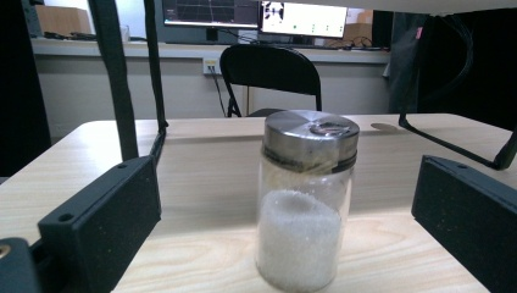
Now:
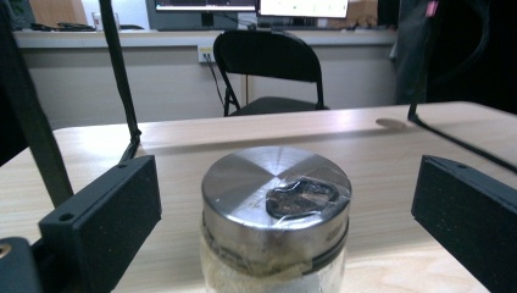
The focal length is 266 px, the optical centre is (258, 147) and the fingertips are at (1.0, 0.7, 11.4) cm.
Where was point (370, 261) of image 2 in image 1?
[367, 217]
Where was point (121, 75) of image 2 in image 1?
[155, 71]
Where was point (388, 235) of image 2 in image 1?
[382, 201]
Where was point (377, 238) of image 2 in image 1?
[373, 203]
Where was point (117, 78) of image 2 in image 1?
[152, 74]
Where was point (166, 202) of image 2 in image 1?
[199, 175]
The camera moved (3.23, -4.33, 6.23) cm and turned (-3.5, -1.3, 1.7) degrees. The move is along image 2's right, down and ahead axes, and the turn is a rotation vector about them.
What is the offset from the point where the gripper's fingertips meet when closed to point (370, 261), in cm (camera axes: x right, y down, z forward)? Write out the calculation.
Match in image 1: (367, 217)
Lens distortion: small
With the camera's turn undone = (367, 217) rotated by (3.5, 1.3, -1.7) degrees = (374, 197)
Shift in y = 197 − 261 = -64 px
Pixels from centre = 197 − 147 = 50 px
Depth = (focal length × move down − pixels from centre × move ahead) ÷ shift = (266 × (-4.33) − 50 × 6.23) ÷ (-64) = (-1151.78 − 311.5) ÷ (-64) = -1463.28 ÷ (-64) = 22.9 cm
Right of the camera ≈ 9.7 cm
Down from the camera ≈ 9.9 cm
From the fingertips = (right, down, depth) − fingertips = (9.7, 9.9, 22.9) − (1.0, 0.7, 11.4) = (8.7, 9.2, 11.5) cm
If I closed now, would that point be between the fingertips? no
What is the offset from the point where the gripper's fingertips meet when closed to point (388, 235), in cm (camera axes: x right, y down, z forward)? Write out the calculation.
Match in image 1: (382, 201)
Lens distortion: small
With the camera's turn undone = (382, 201) rotated by (3.5, 1.3, -1.7) degrees = (389, 181)
Shift in y = 181 − 235 = -54 px
Pixels from centre = 181 − 147 = 34 px
Depth = (focal length × move down − pixels from centre × move ahead) ÷ shift = (266 × (-4.33) − 34 × 6.23) ÷ (-54) = (-1151.78 − 211.82) ÷ (-54) = -1363.6 ÷ (-54) = 25.3 cm
Right of the camera = (x − centre x) × depth ÷ focal length = (388 − 258) × 25.3 ÷ 266 = 12.4 cm
Down from the camera = (y − centre y) × depth ÷ focal length = (235 − 147) × 25.3 ÷ 266 = 8.4 cm
From the fingertips = (right, down, depth) − fingertips = (12.4, 8.4, 25.3) − (1.0, 0.7, 11.4) = (11.4, 7.7, 13.9) cm
If I closed now, would that point be between the fingertips? no
